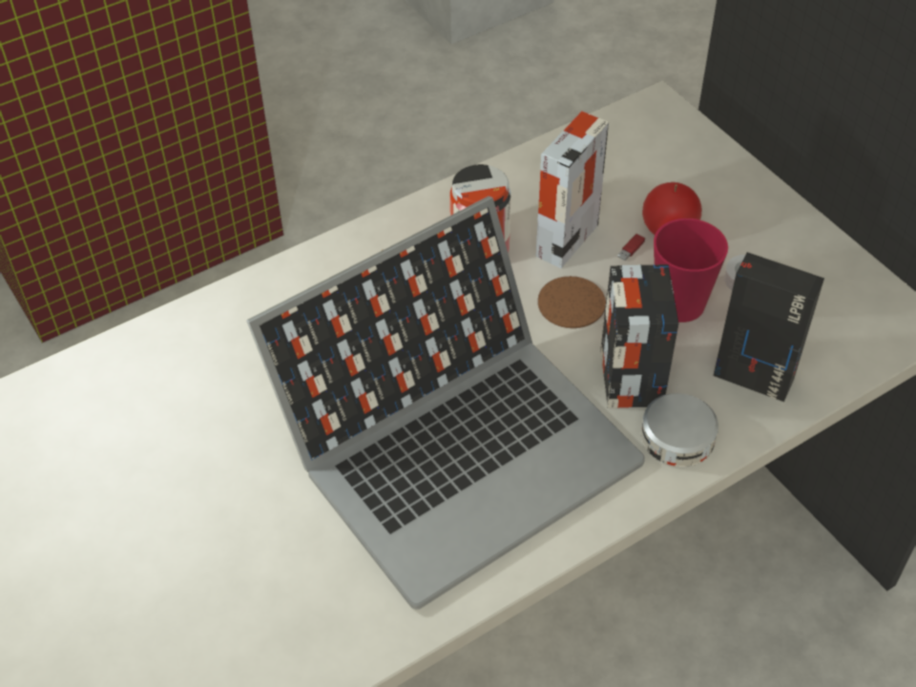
The spot at column 538, row 564 and the cup at column 693, row 254 differ in depth, and the closer of them is the spot at column 538, row 564.
As the crow flies, the box at column 638, row 334 to the cup at column 693, row 254 is 0.2 m.
From the viewpoint of this photo, the laptop at column 435, row 405 is 1.5 m away.
